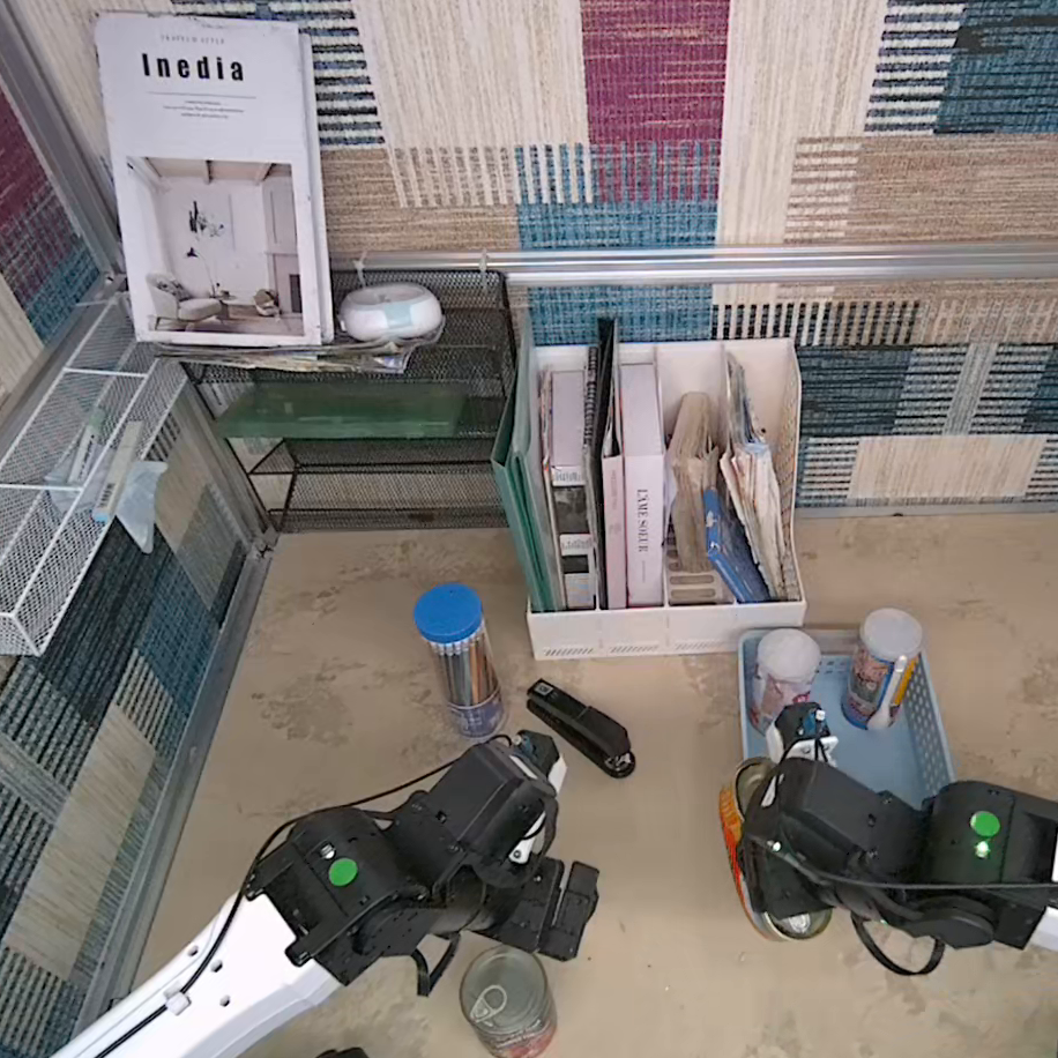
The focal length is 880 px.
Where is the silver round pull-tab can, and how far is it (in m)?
(505, 993), 0.735 m
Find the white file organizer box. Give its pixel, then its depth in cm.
(668, 483), 95.7 cm
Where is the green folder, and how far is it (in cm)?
(520, 452), 84.7 cm
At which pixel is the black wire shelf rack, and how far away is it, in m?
(354, 436), 0.994 m
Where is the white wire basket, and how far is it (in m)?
(51, 505), 0.766 m
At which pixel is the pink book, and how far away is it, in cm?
(636, 544), 101.3 cm
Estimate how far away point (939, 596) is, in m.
1.15
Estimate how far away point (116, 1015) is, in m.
0.43
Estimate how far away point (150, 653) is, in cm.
101.1
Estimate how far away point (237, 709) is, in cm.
104.5
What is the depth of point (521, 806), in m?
0.54
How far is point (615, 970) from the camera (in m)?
0.86
